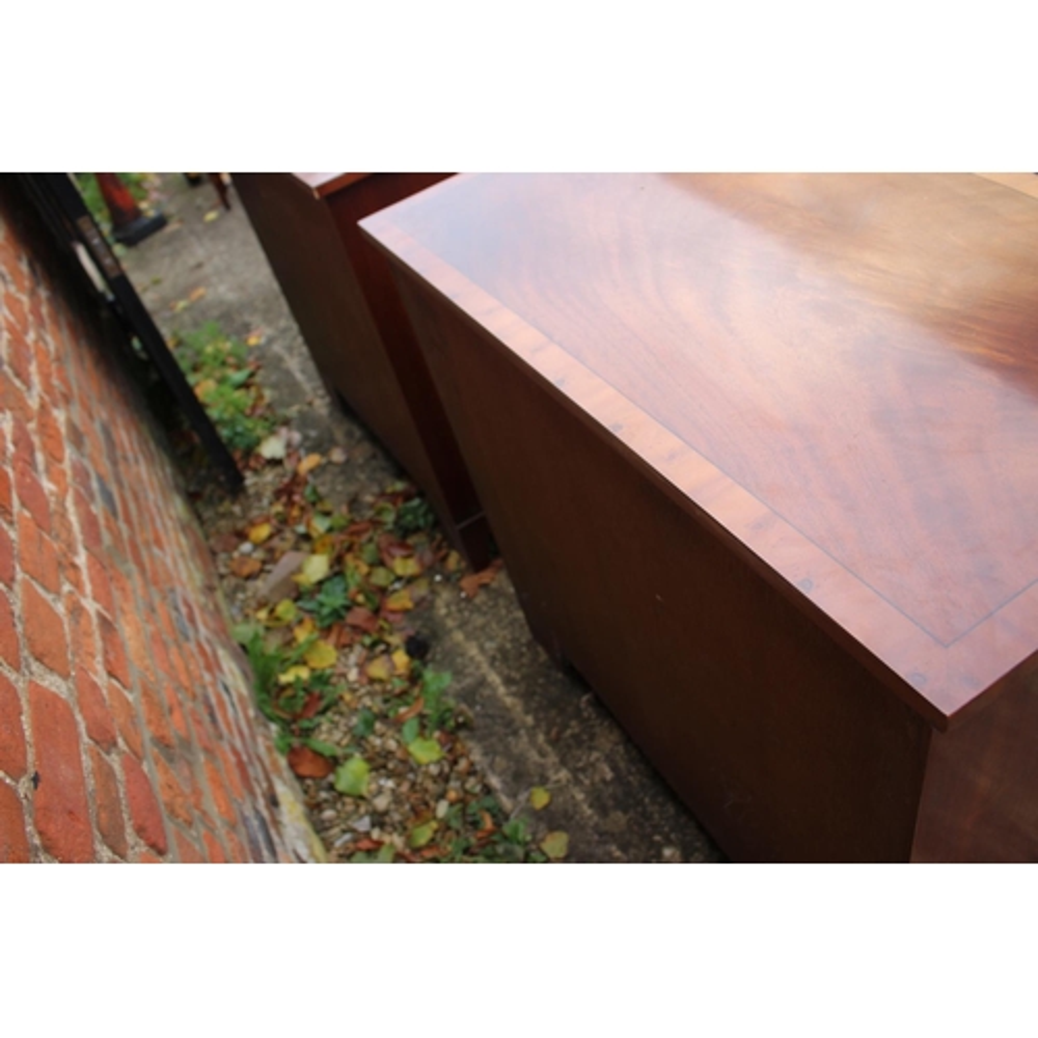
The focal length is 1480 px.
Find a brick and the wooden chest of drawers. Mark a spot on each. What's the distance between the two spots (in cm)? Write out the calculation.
Brick: at (59, 779), depth ≈ 140.4 cm
Wooden chest of drawers: at (364, 322), depth ≈ 225.1 cm
Offset in the image plane ≈ 58.1 cm
Depth offset = 225.1 − 140.4 = 84.7 cm
Total distance = √(offset in the image plane² + depth offset²) = √(58.1² + 84.7²) = 102.7 cm
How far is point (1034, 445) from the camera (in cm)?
133.4
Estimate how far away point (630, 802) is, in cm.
205.4
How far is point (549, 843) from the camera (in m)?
2.028
